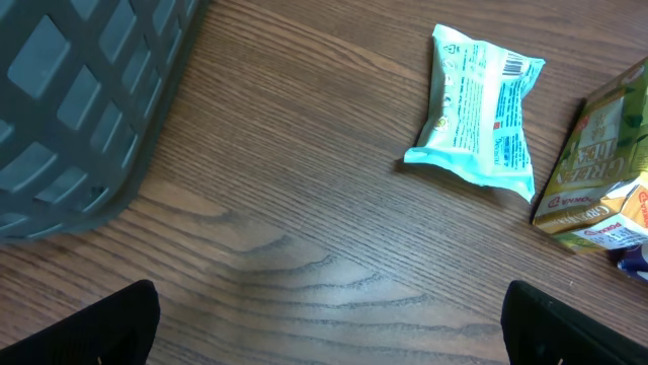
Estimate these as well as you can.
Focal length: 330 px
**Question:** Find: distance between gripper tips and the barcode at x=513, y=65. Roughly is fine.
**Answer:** That's about 23 centimetres.

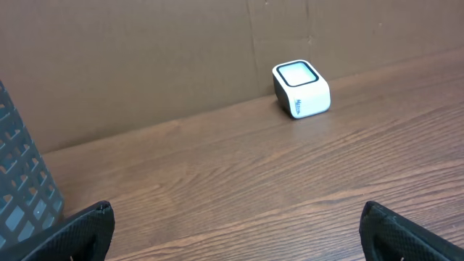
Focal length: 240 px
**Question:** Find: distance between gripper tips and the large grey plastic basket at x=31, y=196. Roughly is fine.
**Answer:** That's about 26 centimetres.

